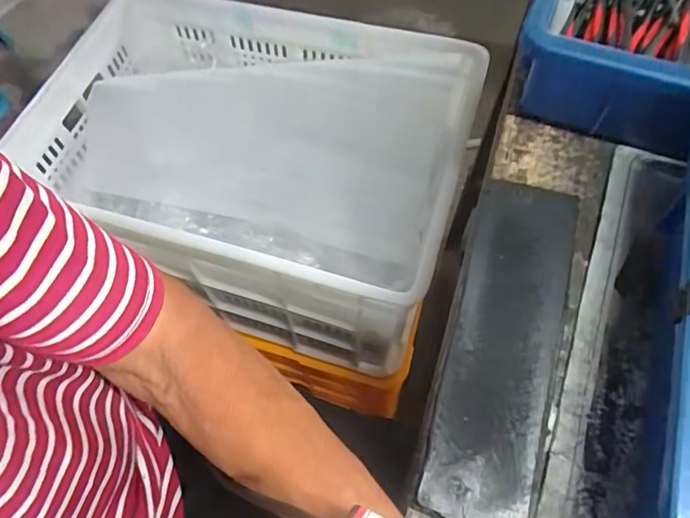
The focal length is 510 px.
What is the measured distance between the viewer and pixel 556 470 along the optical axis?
282mm

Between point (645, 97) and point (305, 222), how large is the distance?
36.3 centimetres

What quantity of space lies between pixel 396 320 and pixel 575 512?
0.827ft

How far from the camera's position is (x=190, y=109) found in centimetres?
62.2

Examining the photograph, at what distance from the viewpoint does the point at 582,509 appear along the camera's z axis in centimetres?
27.6

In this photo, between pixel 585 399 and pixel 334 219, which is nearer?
pixel 585 399

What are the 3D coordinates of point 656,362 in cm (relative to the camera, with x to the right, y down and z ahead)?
(17.4, 5.8, 30.0)

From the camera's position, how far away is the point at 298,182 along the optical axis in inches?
23.11

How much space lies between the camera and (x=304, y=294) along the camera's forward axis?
0.52 metres

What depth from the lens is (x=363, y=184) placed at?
590 mm

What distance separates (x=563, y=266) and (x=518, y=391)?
3.47 inches

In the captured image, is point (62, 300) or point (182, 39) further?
point (182, 39)

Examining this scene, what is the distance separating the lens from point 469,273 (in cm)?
32.5

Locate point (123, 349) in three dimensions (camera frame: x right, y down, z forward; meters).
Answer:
(-0.107, 0.044, 0.242)

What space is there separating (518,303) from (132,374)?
0.731ft

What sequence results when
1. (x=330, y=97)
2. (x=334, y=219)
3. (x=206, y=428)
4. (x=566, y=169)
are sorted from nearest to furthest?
(x=206, y=428) → (x=566, y=169) → (x=330, y=97) → (x=334, y=219)

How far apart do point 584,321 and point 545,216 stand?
0.228ft

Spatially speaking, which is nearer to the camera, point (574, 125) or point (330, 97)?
point (574, 125)

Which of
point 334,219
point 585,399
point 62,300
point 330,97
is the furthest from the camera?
point 334,219

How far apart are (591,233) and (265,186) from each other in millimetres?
363

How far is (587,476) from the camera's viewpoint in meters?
0.28

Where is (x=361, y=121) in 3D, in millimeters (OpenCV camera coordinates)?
(17, -148, 548)

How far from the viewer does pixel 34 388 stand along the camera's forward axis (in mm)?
247
